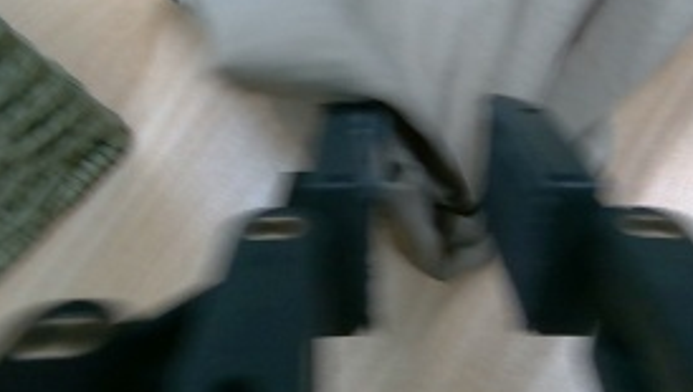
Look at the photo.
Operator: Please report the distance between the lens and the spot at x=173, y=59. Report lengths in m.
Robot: About 0.192 m
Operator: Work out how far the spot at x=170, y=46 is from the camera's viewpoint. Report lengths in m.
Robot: About 0.194 m
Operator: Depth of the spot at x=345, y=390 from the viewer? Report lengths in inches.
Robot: About 5.5 in
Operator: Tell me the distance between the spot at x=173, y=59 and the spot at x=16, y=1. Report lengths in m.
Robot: About 0.077 m
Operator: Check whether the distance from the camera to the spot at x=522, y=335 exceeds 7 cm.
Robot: Yes
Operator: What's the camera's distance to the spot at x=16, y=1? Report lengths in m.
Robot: About 0.217 m
